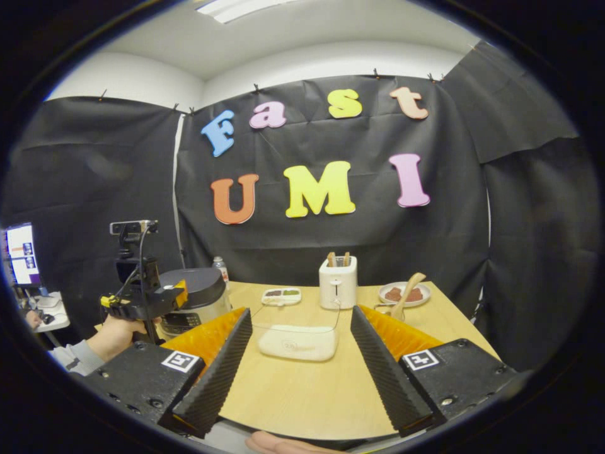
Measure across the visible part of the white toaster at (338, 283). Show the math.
Physical size ~ 12.4 cm
Edge pixels: (319, 283), (357, 283)
Size in the image = 357 - 319 = 38 px
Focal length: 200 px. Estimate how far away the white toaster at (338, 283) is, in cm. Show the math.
Depth = focal length * physical size / size in the image = 200 * 12.4 / 38 = 65.3 cm
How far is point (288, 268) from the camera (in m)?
1.050
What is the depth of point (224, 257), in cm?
113.3
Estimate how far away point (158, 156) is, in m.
1.046
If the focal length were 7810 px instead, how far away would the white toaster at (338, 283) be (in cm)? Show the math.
Depth = focal length * physical size / size in the image = 7810 * 12.4 / 38 = 2548.5 cm
